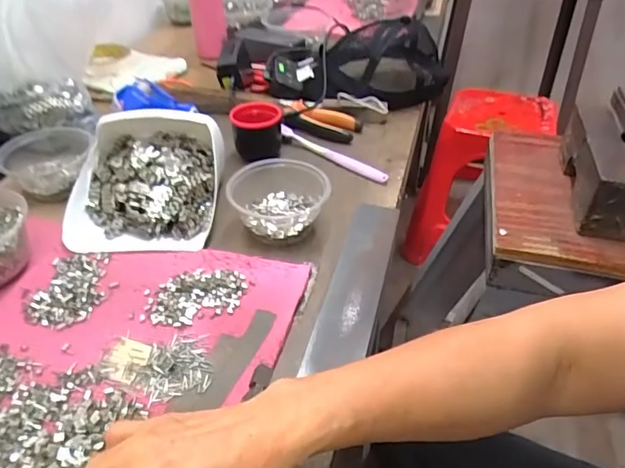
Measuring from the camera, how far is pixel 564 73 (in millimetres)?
1562

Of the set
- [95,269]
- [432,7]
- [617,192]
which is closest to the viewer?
[95,269]

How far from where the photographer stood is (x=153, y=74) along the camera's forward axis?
838 millimetres

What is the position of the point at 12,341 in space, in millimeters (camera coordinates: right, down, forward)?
(-252, 90, 404)

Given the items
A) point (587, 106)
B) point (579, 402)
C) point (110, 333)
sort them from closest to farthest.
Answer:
point (579, 402) < point (110, 333) < point (587, 106)

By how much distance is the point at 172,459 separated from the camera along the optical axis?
10.01 inches

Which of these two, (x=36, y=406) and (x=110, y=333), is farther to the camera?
(x=110, y=333)

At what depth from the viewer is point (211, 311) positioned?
425 mm

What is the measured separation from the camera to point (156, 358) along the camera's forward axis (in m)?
0.381

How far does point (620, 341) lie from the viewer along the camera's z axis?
0.289 meters

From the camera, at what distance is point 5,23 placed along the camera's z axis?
0.582m

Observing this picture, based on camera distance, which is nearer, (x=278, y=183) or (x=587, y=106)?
(x=278, y=183)

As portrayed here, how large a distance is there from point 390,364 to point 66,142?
1.731ft

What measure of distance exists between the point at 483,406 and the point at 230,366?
0.191 m

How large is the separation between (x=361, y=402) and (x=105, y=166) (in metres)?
0.404

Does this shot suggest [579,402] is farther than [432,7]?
No

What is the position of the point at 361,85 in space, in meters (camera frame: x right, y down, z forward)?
(0.072, -0.221, 0.713)

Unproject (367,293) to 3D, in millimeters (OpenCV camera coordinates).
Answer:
(51, 55, 450)

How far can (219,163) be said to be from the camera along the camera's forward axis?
0.566 m

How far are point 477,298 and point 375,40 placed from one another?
44.0 centimetres

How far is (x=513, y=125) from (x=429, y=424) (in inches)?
45.55

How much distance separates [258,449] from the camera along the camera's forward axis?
264 millimetres

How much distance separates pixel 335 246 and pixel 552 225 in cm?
28.2
